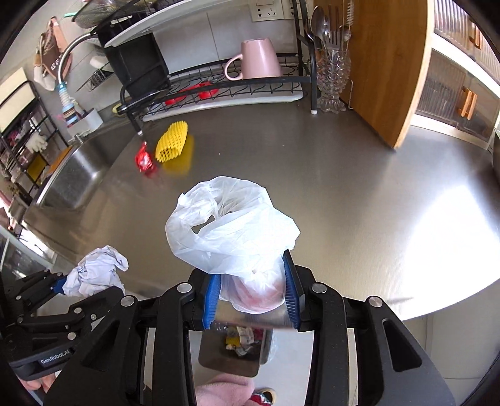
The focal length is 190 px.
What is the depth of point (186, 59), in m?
0.433
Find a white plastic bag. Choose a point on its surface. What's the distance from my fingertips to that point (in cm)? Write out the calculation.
Where the fingertips would meet: at (251, 258), depth ≈ 12.9 cm
White plastic bag: at (243, 244), depth ≈ 9.3 cm
Ahead = object depth - fingertip depth = 9.3 - 12.9 = -3.6 cm
Right of the fingertips ≈ -0.4 cm
Down from the fingertips ≈ -1.7 cm
Straight-line distance = √(ahead² + right² + down²) = √((-3.6)² + (-0.4)² + (-1.7)²) = 4.0 cm
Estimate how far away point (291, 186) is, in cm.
22.4
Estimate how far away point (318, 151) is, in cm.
25.2
